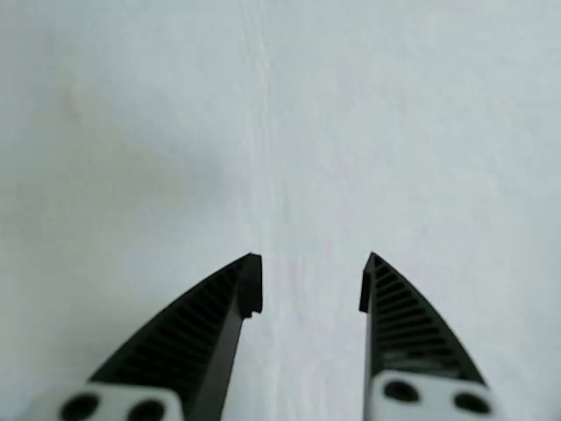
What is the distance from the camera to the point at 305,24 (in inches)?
8.07

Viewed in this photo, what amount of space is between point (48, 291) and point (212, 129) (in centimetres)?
13.8

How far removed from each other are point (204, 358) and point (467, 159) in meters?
0.166

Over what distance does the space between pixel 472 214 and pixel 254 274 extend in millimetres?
131

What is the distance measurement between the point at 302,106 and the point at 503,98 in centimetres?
9.8

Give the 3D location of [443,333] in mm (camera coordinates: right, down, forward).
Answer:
(37, 28, 92)

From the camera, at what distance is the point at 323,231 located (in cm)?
21.1

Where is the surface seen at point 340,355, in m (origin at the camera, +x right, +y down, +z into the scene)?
(0.032, 0.078, 0.214)

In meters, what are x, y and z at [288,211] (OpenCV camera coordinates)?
(0.004, 0.001, 0.212)

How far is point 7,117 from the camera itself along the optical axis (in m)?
0.232

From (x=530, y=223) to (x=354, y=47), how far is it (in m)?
0.124

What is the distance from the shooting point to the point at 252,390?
0.222 metres

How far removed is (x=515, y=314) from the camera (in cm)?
20.1

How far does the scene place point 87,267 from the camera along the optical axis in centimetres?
23.1

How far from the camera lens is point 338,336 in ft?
0.700

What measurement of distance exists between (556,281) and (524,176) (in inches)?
2.15

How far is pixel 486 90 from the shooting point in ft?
0.639

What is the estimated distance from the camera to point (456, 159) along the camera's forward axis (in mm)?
199
